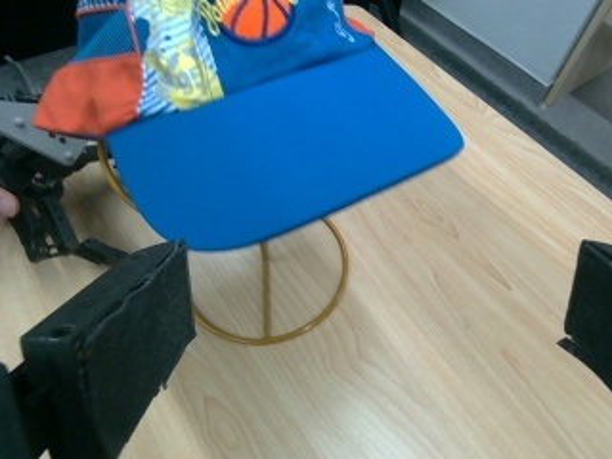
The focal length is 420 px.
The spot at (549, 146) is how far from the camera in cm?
Looks like 133 cm.
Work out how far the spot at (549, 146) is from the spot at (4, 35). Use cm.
Around 168 cm.
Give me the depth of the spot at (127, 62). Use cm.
The depth is 20 cm.
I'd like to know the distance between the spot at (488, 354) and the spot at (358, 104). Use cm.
Looks like 28 cm.
